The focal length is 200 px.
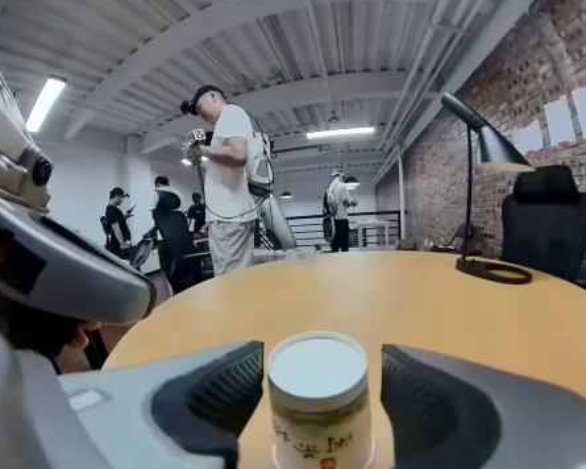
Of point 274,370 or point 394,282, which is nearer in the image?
point 274,370

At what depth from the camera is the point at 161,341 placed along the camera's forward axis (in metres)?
0.264

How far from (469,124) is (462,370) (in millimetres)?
638

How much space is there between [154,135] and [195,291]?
4.477 metres

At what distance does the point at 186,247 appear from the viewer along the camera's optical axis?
1.564 metres

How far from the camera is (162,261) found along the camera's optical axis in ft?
4.919

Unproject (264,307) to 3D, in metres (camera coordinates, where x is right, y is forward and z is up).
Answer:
(-0.059, 0.376, -0.143)

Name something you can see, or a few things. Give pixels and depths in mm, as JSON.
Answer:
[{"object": "cup", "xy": [319, 419], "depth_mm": 68}]

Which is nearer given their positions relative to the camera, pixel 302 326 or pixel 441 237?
pixel 302 326

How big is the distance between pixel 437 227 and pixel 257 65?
3612mm

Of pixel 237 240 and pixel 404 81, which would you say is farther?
pixel 404 81

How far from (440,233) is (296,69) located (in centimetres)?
327.6

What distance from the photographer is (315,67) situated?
2401mm

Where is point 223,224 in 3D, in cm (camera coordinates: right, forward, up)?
(-40.8, 114.4, 5.9)

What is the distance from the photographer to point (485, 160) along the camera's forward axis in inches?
13.48

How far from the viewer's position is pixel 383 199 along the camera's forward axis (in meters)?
4.394

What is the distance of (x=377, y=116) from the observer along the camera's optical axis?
349.4cm

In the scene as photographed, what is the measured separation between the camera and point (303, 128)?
165.81 inches
